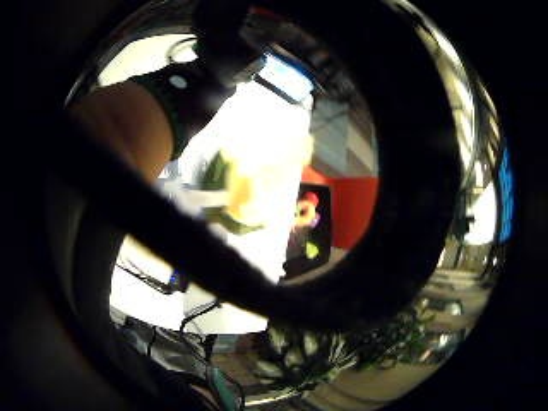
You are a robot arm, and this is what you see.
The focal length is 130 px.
estimated 3D distance, the spot at pixel (285, 115) to the spot at pixel (209, 302): 44.1 cm.
estimated 3D distance, the spot at pixel (322, 137) to the spot at pixel (266, 256): 145.7 cm.
estimated 3D distance, the spot at pixel (201, 144) to the spot at pixel (348, 124): 219.6 cm.
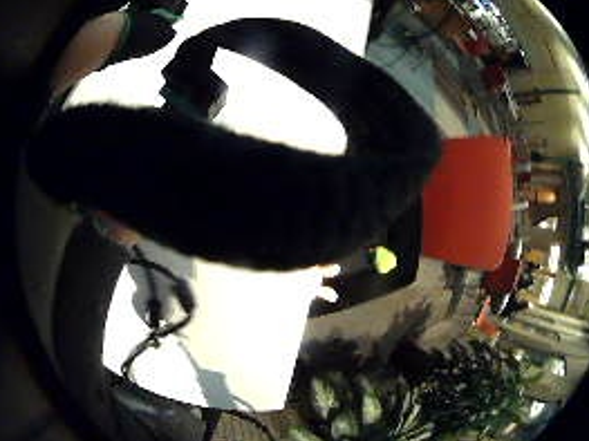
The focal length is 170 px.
estimated 3D distance, the spot at pixel (346, 271) to the spot at pixel (274, 350): 35.1 cm.
estimated 3D distance, the spot at pixel (357, 303) to the spot at pixel (473, 238): 33.2 cm.
estimated 3D distance, the spot at pixel (415, 330) to the spot at pixel (473, 220): 190.1 cm.
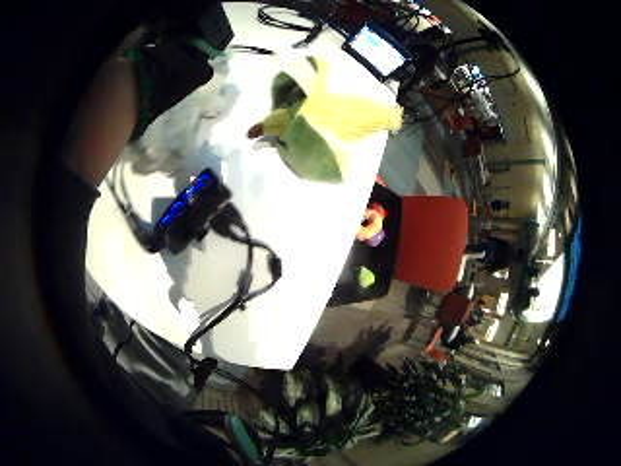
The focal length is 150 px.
estimated 3D distance, the spot at pixel (354, 255) to the spot at pixel (198, 292): 49.5 cm.
estimated 3D distance, the spot at pixel (377, 202) to the spot at pixel (239, 113): 53.5 cm.
estimated 3D distance, the spot at pixel (387, 164) to the spot at pixel (424, 177): 80.8 cm.
